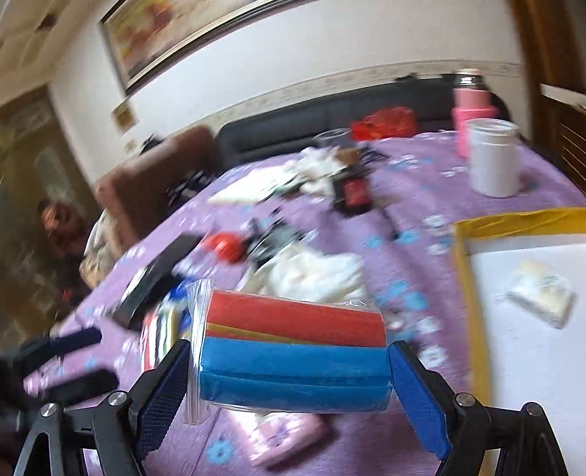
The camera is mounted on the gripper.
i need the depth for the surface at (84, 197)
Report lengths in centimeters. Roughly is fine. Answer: 259 centimeters
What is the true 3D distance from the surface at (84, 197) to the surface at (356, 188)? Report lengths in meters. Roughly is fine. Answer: 3.50 meters
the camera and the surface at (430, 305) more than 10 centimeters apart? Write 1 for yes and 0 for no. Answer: 1
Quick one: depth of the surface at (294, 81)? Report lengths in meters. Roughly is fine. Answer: 1.59 meters
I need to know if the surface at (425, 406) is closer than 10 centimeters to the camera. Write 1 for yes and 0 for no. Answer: 1
